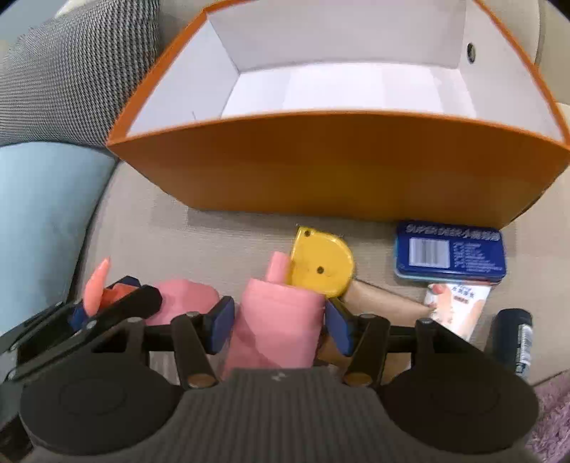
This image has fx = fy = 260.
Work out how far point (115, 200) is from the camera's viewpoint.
About 31.2cm from the camera.

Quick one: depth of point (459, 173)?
Maybe 11.1cm.

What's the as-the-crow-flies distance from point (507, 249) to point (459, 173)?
Best guess: 11.6cm.

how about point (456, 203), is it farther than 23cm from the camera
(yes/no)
no

